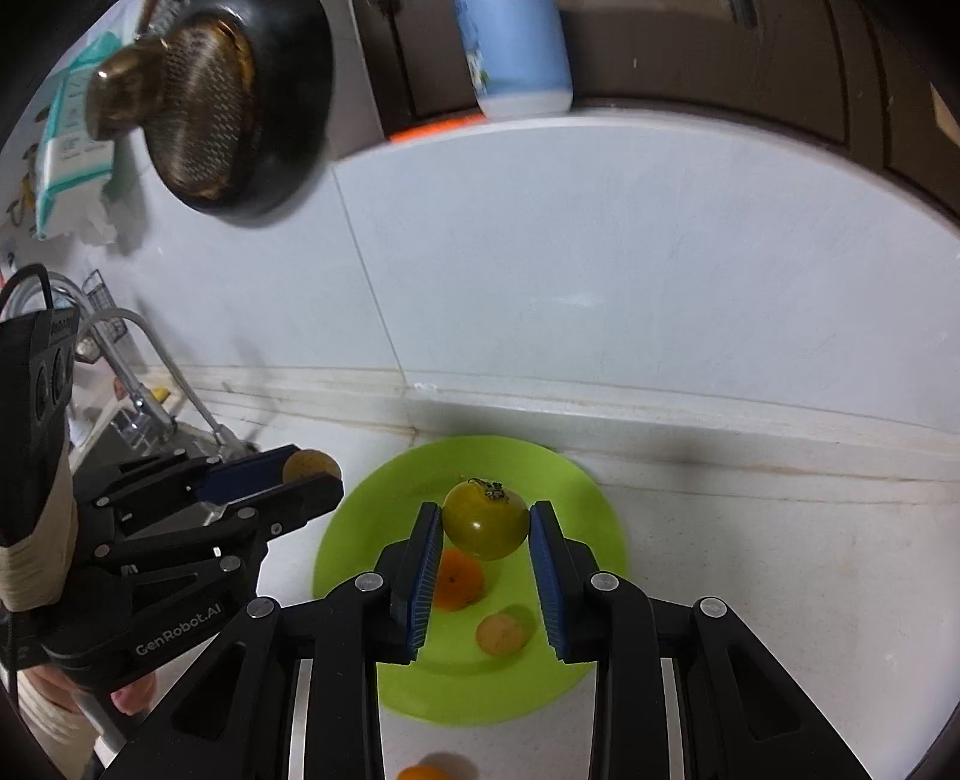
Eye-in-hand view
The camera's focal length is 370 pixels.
[request] Looking at the picture, what's the actual width of the yellow-green fruit seen at [485, 518]? A rough figure will do. Reply in plain English.
[reply] Around 1 inch across.
[request] How far is it from the small orange seen at [458, 588] over to the yellow-green fruit seen at [485, 518]? A rough figure will do. Reply in plain English.
[reply] My estimate is 5 inches.
